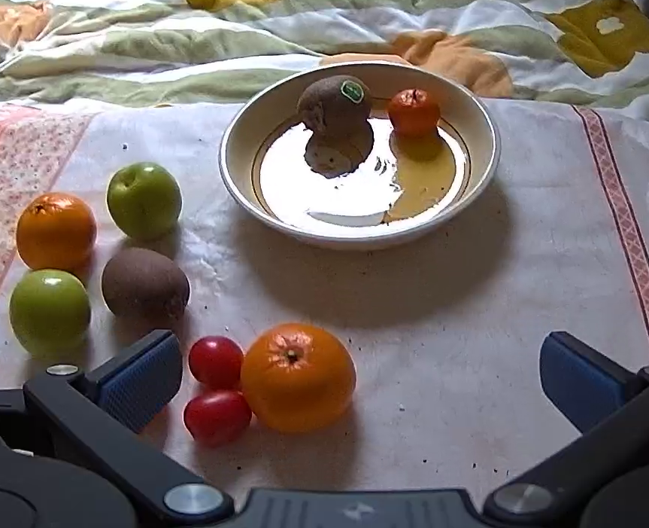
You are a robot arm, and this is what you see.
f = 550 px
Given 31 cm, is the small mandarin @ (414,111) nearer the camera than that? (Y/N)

N

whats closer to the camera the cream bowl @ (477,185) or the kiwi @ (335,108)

Looks like the cream bowl.

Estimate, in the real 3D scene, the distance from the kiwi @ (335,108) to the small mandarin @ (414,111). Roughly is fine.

Approximately 6 cm.

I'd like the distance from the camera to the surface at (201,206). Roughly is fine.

Somewhere near 41 cm.

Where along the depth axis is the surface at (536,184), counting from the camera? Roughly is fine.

Roughly 39 cm.

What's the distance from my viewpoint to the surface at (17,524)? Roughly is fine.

The depth is 5 cm.

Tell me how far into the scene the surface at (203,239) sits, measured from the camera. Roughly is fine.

It's roughly 39 cm from the lens.

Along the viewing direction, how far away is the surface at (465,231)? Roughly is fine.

37 cm from the camera.

